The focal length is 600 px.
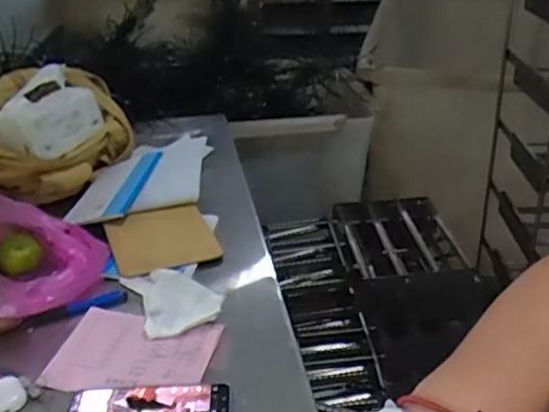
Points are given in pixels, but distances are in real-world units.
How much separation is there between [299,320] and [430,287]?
0.305 m

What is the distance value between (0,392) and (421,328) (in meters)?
0.920

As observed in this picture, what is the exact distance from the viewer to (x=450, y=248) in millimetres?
1428

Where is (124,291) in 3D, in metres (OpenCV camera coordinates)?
(-0.195, 0.111, 0.788)

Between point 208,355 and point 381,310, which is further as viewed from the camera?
point 381,310

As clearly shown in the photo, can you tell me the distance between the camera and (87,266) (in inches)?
31.42

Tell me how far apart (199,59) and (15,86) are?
0.634 m

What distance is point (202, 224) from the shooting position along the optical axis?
3.015ft

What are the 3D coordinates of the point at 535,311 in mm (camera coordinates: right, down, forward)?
(161, 65, 360)

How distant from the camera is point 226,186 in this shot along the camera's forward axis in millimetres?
1138

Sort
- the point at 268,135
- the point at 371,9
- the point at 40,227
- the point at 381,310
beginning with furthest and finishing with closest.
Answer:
the point at 371,9 > the point at 268,135 > the point at 381,310 > the point at 40,227

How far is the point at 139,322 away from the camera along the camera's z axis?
0.726 meters

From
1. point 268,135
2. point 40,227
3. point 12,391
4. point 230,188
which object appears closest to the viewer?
point 12,391

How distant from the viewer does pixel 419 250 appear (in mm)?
1413

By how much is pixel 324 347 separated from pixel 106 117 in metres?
0.678

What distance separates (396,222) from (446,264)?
6.40 inches

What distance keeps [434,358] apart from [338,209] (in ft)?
1.359

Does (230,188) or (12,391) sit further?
(230,188)

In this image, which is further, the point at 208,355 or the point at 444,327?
the point at 444,327

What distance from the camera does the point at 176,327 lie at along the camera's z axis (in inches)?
27.20

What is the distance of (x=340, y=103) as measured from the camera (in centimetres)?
161.0

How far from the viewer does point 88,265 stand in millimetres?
802

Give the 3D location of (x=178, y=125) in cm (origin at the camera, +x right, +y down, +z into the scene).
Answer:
(-20.3, -17.1, 128.4)
